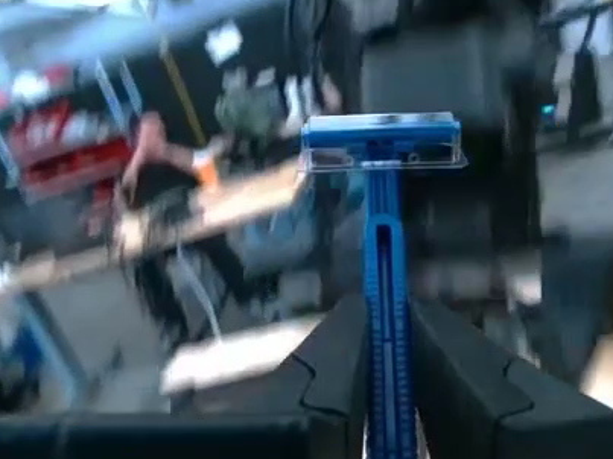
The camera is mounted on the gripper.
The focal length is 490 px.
Input: Of the spot at [25, 242] and the spot at [84, 111], which has the smaller depth?
Output: The spot at [25, 242]
Input: Distance of the spot at [46, 143] from the lens, in feet?
Output: 14.5 ft
Input: Less than 20 ft from the camera: is that where the spot at [218, 297] is?
Output: Yes
Input: How much extra depth does the spot at [63, 155] have over the spot at [481, 417], in feet?
Output: 14.4 ft
Input: Depth reading at the spot at [38, 239], in feet?
Output: 7.1 ft
